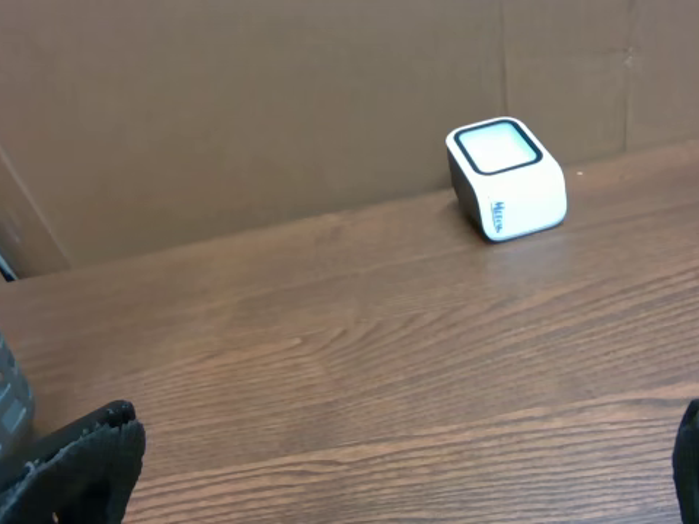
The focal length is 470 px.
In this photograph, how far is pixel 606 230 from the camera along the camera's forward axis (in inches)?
17.28

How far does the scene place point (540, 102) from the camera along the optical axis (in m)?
0.564

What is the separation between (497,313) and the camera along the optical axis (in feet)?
1.230

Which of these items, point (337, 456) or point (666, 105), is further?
point (666, 105)

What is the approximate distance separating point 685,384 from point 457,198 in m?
0.314

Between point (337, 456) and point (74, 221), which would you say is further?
point (74, 221)

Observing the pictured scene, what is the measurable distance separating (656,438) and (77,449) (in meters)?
0.283

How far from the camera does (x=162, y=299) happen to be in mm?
537

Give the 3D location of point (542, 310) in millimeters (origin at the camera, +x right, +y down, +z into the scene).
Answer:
(153, 39, 365)

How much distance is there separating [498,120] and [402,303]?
0.245 m

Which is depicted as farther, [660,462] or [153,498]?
[153,498]

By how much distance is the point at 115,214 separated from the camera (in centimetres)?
69.2

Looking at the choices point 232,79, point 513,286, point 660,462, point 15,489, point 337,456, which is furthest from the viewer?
point 232,79

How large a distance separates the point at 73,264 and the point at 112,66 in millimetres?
317

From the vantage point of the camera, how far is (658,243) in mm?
402

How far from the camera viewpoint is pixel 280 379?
37.2cm

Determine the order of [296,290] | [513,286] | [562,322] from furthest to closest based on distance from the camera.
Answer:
[296,290]
[513,286]
[562,322]

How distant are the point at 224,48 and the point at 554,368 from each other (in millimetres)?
499

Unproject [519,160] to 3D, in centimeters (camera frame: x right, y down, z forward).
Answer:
(17.0, -10.1, 46.4)

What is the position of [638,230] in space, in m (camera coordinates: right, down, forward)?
(0.272, -0.030, 0.426)

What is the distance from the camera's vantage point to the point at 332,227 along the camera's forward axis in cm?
59.2

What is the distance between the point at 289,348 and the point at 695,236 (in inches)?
14.56

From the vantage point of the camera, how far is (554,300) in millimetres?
372
